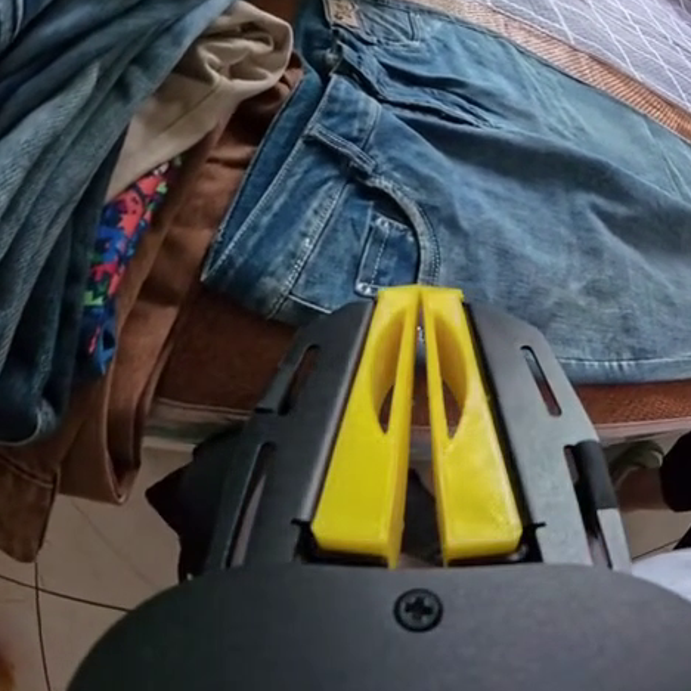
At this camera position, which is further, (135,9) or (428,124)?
(428,124)

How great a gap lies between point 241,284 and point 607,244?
427mm

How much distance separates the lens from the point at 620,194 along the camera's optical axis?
0.452m

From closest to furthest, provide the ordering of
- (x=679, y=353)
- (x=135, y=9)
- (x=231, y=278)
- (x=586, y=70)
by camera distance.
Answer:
(x=135, y=9), (x=231, y=278), (x=679, y=353), (x=586, y=70)

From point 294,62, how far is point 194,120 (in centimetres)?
20.5

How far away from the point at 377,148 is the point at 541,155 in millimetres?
222

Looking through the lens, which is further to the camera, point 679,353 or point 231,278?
point 679,353

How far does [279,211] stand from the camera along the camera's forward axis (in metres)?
0.328

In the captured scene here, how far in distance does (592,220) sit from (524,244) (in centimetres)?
12.9

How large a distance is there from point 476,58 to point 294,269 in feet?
1.687

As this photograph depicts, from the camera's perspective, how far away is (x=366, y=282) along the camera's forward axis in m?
0.347

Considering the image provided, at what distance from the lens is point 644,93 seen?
2.406 feet

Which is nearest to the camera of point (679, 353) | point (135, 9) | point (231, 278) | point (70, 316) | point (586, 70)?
point (135, 9)

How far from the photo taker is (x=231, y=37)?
0.262m

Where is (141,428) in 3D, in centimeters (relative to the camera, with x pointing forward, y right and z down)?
(29.3, -15.2, 6.4)

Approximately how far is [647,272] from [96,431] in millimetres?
626

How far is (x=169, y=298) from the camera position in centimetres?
31.5

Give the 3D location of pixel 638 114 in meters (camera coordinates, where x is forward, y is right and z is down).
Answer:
(0.652, 0.620, -0.491)

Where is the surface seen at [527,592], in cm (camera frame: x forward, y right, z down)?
(5.0, 2.4, 3.6)

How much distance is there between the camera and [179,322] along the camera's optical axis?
0.323 metres

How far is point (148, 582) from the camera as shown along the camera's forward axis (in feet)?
2.731

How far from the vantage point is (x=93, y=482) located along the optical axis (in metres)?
0.268

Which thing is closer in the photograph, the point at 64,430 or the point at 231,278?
the point at 64,430
